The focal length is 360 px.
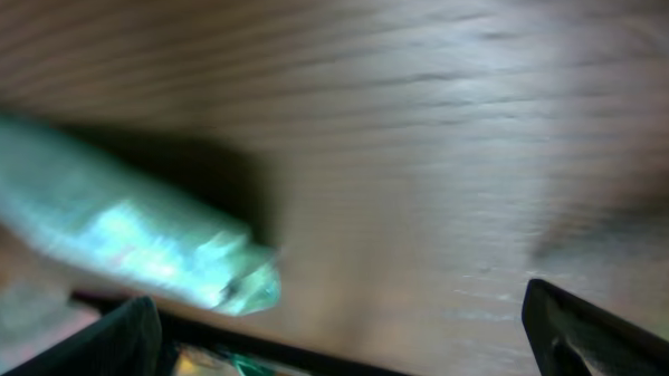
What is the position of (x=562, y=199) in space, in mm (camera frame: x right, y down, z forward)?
(45, 2, 72)

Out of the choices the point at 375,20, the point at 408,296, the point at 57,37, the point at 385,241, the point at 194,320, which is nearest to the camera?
the point at 375,20

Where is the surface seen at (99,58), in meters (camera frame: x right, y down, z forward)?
(-0.051, -0.028, 0.077)

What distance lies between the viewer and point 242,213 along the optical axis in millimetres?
122

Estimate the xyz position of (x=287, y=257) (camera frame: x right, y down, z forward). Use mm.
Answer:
(-19, 28, 145)

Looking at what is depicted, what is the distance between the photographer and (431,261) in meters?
0.11

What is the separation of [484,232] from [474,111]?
4.0 cm

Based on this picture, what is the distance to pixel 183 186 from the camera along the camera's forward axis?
0.387 feet

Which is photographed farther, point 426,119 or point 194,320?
point 194,320

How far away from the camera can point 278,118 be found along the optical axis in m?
0.08

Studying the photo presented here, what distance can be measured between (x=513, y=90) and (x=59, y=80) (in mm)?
102

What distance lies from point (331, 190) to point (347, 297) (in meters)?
0.09

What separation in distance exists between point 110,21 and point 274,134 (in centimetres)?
3.8

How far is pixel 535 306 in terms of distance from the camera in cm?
8.5

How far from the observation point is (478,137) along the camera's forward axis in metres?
0.07

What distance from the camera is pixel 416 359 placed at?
0.777ft

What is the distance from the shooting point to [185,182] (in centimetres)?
11.5

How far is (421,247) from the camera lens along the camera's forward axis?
0.10 m

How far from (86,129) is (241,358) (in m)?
0.36

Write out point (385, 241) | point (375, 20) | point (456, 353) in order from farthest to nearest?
1. point (456, 353)
2. point (385, 241)
3. point (375, 20)

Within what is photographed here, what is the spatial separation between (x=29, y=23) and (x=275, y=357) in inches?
14.10

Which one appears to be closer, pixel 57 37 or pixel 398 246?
pixel 57 37
